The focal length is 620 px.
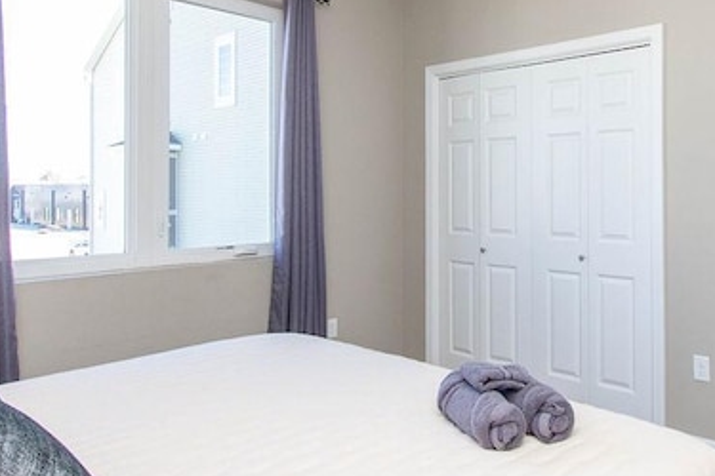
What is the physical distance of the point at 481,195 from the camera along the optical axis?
149 inches

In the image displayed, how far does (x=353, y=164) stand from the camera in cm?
392

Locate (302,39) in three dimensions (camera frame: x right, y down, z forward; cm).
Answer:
(-30, -113, 349)

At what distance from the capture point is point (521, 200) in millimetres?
3567

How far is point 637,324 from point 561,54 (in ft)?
4.96

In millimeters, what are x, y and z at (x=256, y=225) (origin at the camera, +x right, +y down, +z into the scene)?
(-549, -79, 3555)

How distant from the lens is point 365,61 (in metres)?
3.94

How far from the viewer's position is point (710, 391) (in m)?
2.82

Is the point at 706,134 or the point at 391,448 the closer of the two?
the point at 391,448

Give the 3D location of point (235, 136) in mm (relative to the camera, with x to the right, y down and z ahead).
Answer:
(-652, -564, 3444)

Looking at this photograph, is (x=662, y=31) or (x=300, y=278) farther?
(x=300, y=278)

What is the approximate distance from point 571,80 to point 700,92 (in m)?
0.72

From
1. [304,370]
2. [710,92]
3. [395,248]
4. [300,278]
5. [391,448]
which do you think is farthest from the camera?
[395,248]

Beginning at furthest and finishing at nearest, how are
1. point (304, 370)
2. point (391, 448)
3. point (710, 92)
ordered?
point (710, 92) → point (304, 370) → point (391, 448)

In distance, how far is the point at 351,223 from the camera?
12.9 ft

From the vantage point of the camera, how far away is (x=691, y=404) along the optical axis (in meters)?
2.90

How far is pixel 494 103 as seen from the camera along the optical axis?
144 inches

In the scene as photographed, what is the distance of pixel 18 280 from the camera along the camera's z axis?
9.02ft

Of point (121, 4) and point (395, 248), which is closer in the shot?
point (121, 4)

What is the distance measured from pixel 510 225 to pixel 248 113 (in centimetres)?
165

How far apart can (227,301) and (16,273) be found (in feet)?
3.25

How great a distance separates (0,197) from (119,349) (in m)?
0.86

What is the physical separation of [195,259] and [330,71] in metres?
1.37
